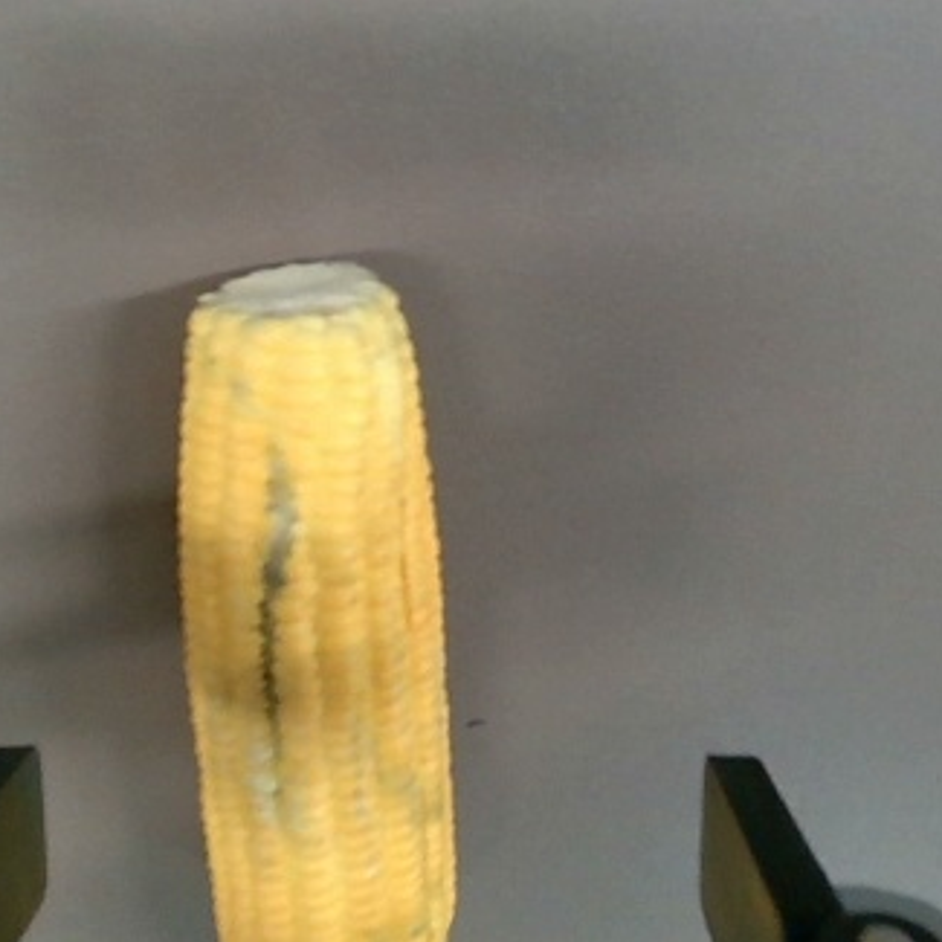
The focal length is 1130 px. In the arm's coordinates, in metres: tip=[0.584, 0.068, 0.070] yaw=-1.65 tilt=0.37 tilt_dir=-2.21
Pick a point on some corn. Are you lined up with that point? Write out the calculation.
Corn: pixel (320, 656)
Spot straight below the gripper: (333, 665)
Gap right in the image ≈ -0.002 m
Gap up in the image ≈ 0.002 m
Image right, in the arm's axes = (cos(yaw), sin(yaw)) = (cos(-1.65), sin(-1.65)) = (-0.079, -0.997)
Image up, in the arm's axes = (-sin(yaw), cos(yaw)) = (0.997, -0.079)
Move = gap right * image right + gap up * image up = -0.002 * (-0.079, -0.997) + 0.002 * (0.997, -0.079) = (0.002, 0.002) m
Target = tip + move = (0.584, 0.068) + (0.002, 0.002) = (0.586, 0.070) m
Length of the move = sqrt(0.002^2 + 0.002^2) = 0.003 m
Lined up (within 0.02 m)? 0.003 < 0.02, so yes
